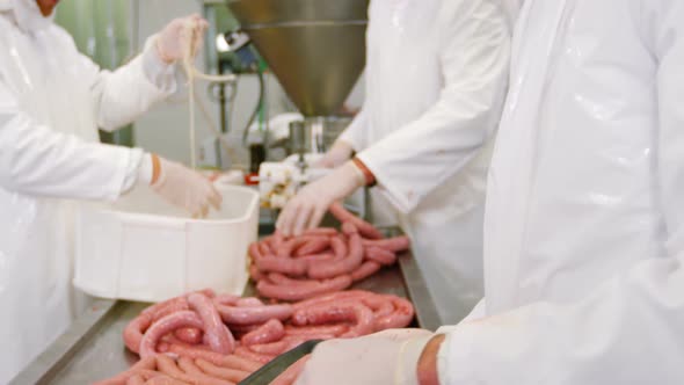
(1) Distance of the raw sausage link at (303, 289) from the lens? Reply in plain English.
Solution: From the viewpoint of this photo, the raw sausage link at (303, 289) is 1.85 metres away.
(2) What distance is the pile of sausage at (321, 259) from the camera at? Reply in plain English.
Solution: The pile of sausage at (321, 259) has a depth from the camera of 1.99 metres.
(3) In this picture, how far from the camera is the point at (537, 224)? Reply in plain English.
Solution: The point at (537, 224) is at a depth of 1.27 metres.
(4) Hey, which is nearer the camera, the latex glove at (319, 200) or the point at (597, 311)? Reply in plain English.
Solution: The nearer to the camera, of the latex glove at (319, 200) and the point at (597, 311), is the point at (597, 311).
